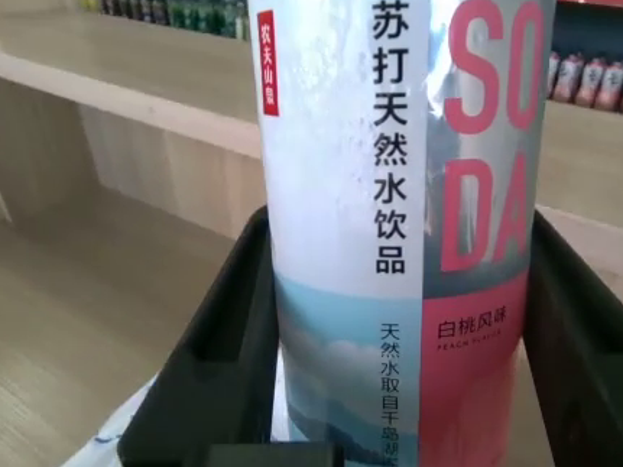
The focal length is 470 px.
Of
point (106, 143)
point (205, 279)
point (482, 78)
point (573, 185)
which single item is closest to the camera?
point (482, 78)

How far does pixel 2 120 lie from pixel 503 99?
28.89 inches

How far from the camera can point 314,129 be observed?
0.077 m

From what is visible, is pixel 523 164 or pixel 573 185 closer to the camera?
pixel 523 164

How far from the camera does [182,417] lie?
70 millimetres

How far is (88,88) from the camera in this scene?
0.404m

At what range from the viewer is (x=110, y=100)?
392 millimetres

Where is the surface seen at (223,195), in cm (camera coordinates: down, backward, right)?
(-5.0, -63.7, -11.5)

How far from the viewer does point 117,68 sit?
418mm

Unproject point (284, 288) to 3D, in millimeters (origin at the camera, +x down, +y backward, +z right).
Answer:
(11, -95, -5)

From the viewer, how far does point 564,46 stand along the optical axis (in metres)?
1.779

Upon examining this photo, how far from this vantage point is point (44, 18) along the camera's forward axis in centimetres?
62.2

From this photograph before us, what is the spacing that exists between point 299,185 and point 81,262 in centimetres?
61.8

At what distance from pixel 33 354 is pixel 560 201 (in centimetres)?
51.1

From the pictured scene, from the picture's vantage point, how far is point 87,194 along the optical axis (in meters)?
0.766

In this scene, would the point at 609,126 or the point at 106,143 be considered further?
the point at 106,143

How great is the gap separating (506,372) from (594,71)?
195.4cm

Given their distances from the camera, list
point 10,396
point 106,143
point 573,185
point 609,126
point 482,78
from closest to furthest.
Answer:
point 482,78
point 573,185
point 609,126
point 10,396
point 106,143

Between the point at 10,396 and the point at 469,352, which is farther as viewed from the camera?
the point at 10,396

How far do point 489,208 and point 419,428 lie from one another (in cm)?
4.5

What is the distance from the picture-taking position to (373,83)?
0.230ft

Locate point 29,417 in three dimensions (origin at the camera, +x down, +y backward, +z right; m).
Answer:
(0.165, -0.442, -0.252)

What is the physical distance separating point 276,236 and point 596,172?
0.737 ft
